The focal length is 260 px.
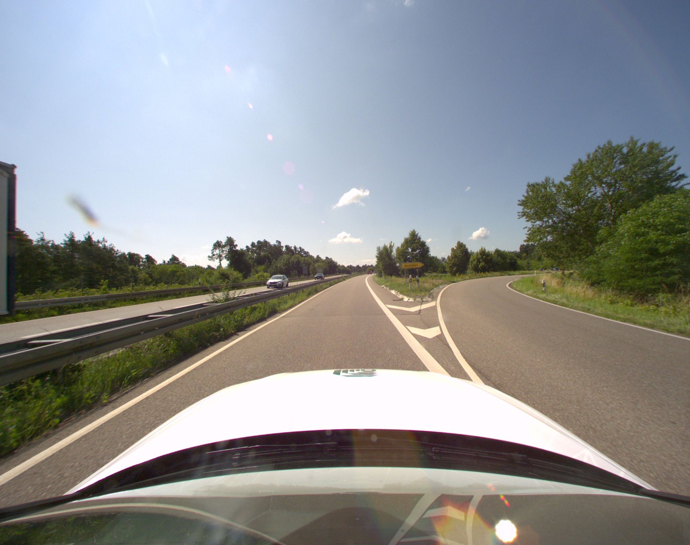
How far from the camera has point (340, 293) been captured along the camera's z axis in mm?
19505

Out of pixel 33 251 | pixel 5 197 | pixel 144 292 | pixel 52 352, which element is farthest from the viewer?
pixel 144 292

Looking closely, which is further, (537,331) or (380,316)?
(380,316)

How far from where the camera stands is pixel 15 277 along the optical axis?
567 cm

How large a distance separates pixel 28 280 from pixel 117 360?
3751 mm

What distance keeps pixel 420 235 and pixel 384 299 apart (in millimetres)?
22509

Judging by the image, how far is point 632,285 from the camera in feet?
56.2

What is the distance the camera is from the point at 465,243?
65.9m

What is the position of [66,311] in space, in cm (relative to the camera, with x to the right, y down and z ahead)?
(-689, 94, 669)

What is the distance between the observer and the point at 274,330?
734 cm

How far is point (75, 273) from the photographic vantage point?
688cm

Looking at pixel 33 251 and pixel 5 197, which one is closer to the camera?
pixel 5 197

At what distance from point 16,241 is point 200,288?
17.8 metres

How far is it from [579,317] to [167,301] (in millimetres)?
21792

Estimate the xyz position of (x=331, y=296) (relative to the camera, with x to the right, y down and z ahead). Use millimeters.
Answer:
(-853, 1561, 17292)

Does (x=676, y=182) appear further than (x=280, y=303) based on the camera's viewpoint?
Yes

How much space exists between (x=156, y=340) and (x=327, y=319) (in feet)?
16.0

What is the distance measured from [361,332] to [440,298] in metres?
8.51

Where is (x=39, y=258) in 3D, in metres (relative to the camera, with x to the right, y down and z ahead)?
(-6.86, -0.31, 6.08)

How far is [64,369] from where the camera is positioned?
330 cm

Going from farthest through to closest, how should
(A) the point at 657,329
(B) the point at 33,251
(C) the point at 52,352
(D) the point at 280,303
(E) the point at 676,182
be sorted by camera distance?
1. (E) the point at 676,182
2. (D) the point at 280,303
3. (A) the point at 657,329
4. (B) the point at 33,251
5. (C) the point at 52,352

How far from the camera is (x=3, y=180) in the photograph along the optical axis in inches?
216

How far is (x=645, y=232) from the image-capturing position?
53.0 ft
